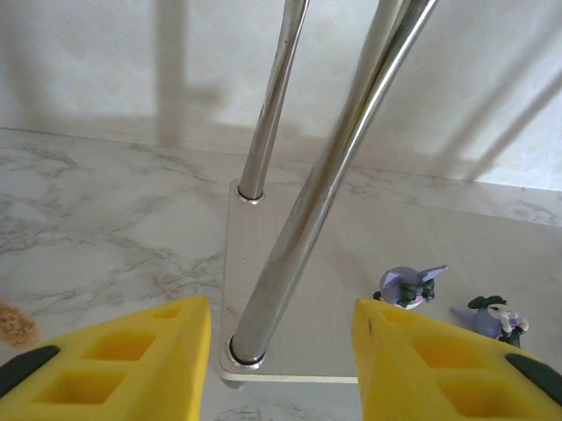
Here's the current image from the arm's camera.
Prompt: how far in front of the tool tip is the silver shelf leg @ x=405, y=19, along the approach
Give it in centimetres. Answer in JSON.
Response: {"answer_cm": 1.8}

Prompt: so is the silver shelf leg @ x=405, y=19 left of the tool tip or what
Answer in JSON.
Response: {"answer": false}

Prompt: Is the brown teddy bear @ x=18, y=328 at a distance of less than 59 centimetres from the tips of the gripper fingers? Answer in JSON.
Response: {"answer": true}

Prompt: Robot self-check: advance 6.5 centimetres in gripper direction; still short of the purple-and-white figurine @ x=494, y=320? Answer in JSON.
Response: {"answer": true}

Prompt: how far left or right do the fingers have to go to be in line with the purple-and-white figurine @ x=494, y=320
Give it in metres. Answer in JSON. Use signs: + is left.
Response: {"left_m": -0.180}

